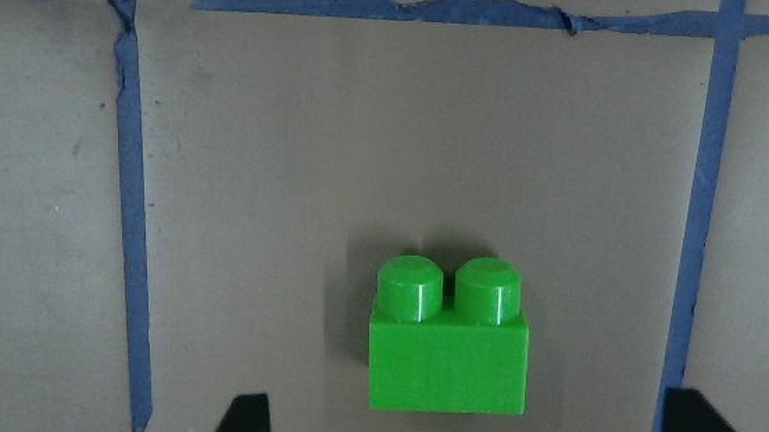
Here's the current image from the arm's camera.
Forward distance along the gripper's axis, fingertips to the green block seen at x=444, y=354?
91 millimetres
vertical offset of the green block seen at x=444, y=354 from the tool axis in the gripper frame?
Down: 23 millimetres
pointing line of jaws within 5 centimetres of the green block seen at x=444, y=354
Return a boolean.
True
